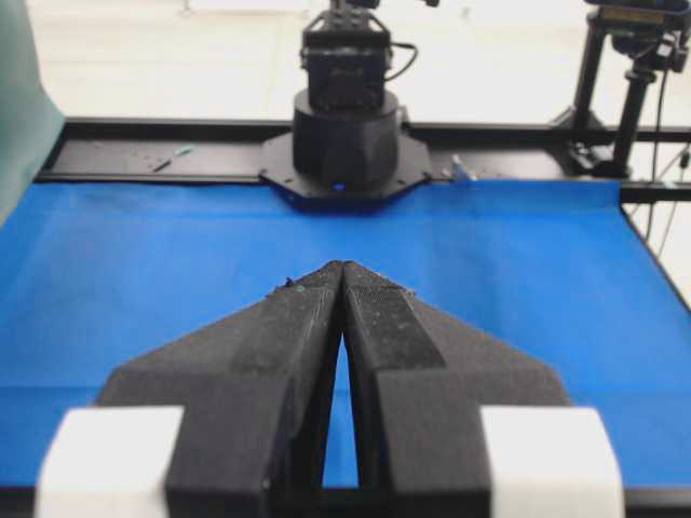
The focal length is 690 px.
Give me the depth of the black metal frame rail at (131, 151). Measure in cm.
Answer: I'd say 90.3 centimetres.
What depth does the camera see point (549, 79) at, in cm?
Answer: About 252.5 centimetres.
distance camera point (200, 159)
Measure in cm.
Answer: I'd estimate 88.8 centimetres.
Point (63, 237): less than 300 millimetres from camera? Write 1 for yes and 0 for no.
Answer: 0
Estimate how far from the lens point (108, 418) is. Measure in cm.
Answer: The camera is 9.1 centimetres from point (108, 418).
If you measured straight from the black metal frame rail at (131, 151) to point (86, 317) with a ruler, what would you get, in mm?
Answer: I get 349 millimetres.
